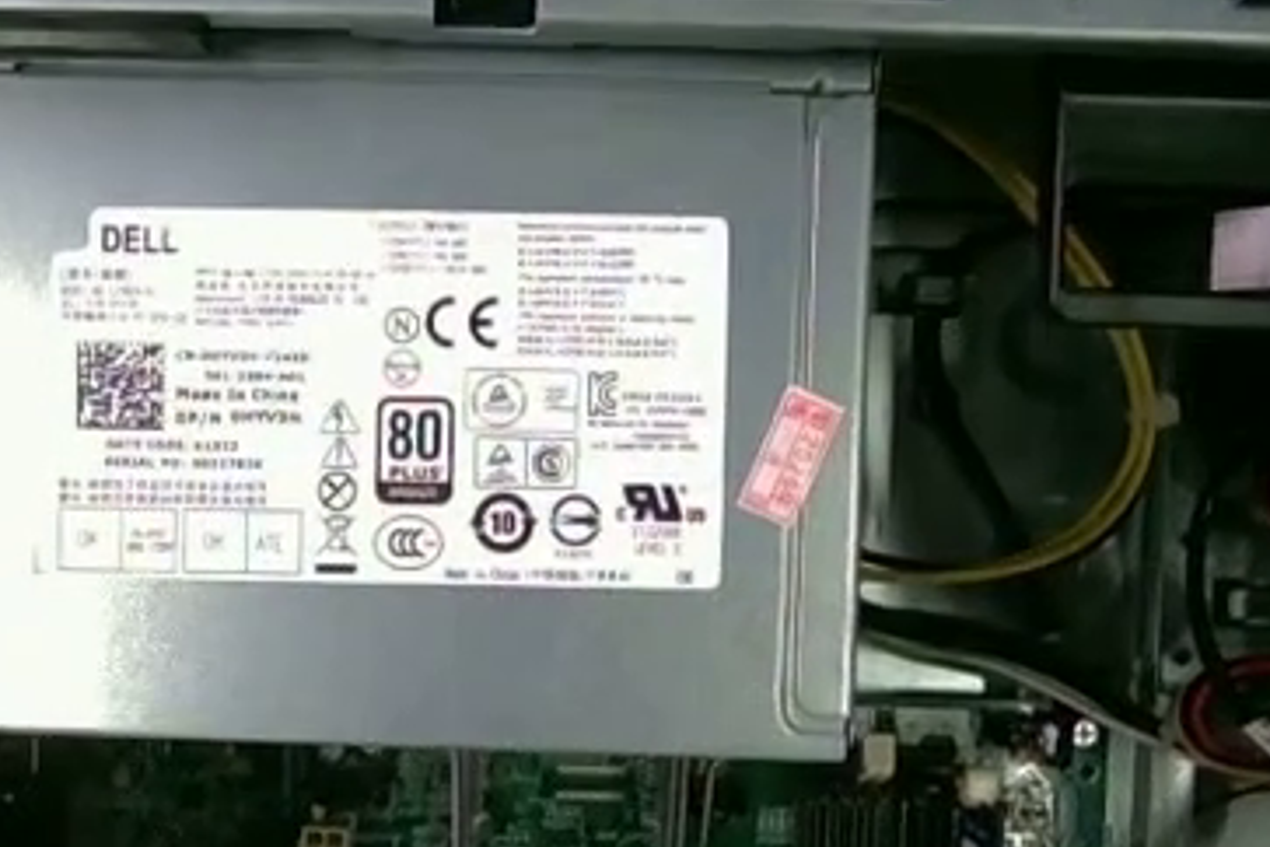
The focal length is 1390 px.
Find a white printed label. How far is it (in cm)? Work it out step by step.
Position in the image: (337, 397)
Endpoints: (65, 391), (722, 406)
Apparent size = √((722 − 65)² + (406 − 391)²) = 657 px
Actual size ≈ 7.6 cm
Depth = focal length × actual size / apparent size = 1390 × 7.6 / 657 = 16.1 cm
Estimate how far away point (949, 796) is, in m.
0.288
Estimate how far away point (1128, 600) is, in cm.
31.0
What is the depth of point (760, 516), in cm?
15.9
